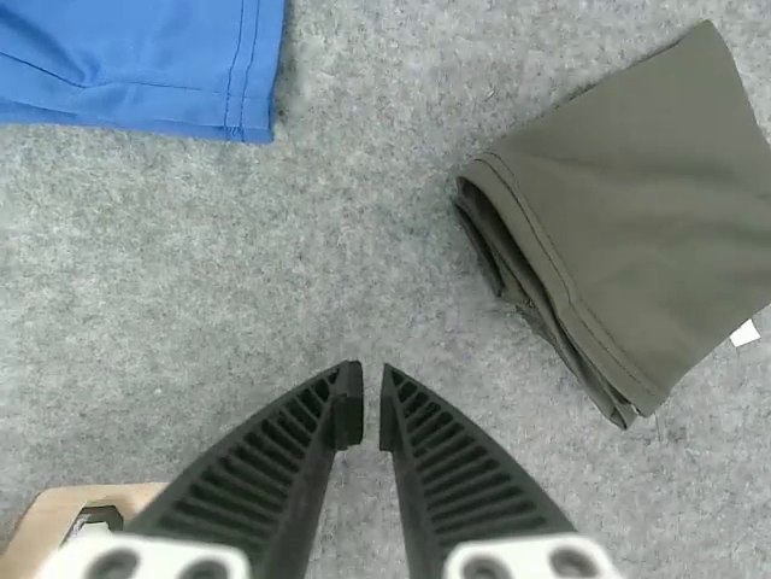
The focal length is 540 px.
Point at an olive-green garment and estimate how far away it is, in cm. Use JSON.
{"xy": [617, 217], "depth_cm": 27.7}
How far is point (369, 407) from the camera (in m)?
0.272
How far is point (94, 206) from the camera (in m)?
0.239
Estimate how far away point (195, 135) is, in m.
0.243
